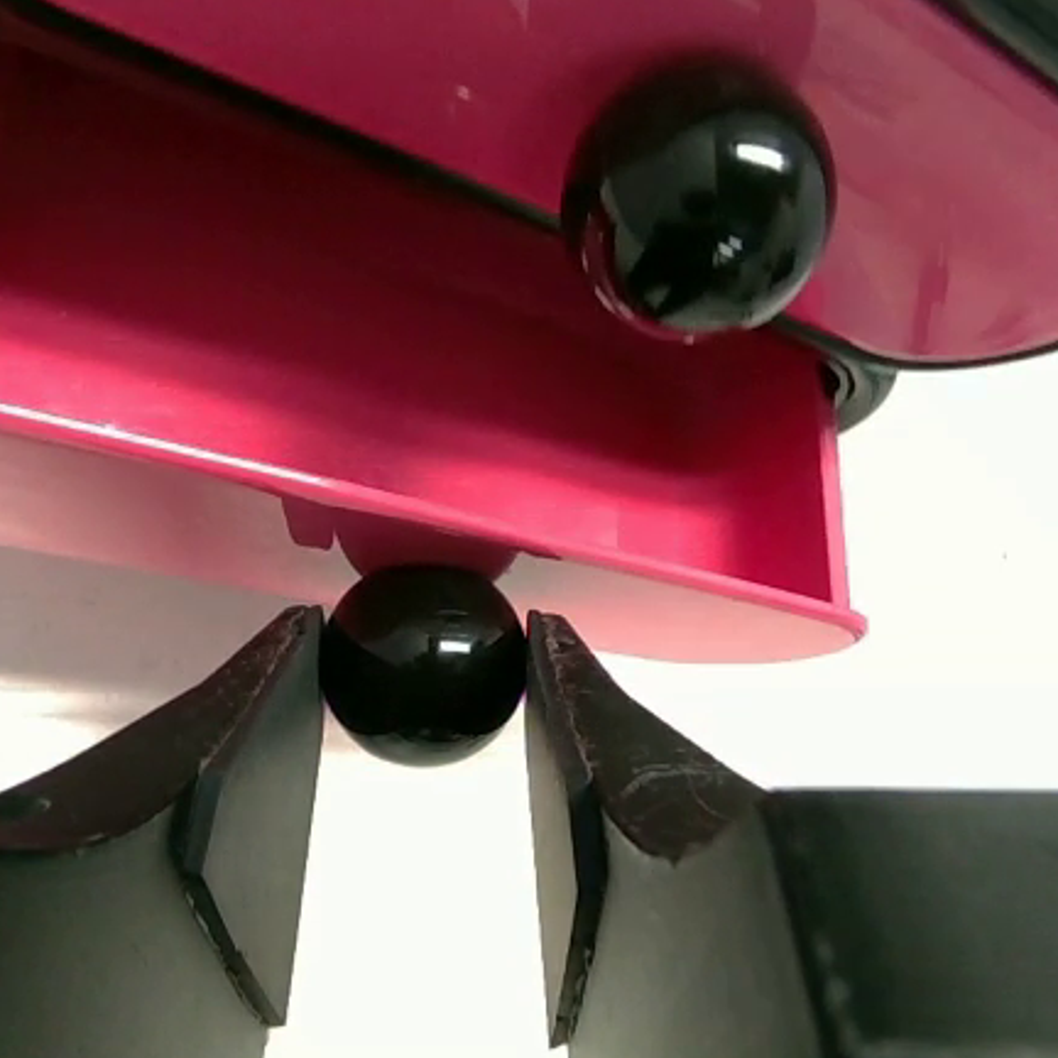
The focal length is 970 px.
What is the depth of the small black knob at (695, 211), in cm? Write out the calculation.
Real span: about 2.8 cm
Edge pixels: (657, 326), (741, 76)
Span in the image = sqrt((741 - 657)^2 + (326 - 76)^2) = 264 px
Depth = focal length * real span / span in the image = 970 * 2.8 / 264 = 10.3 cm
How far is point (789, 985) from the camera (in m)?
0.04
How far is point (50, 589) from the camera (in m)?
0.21
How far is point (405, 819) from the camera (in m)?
0.24
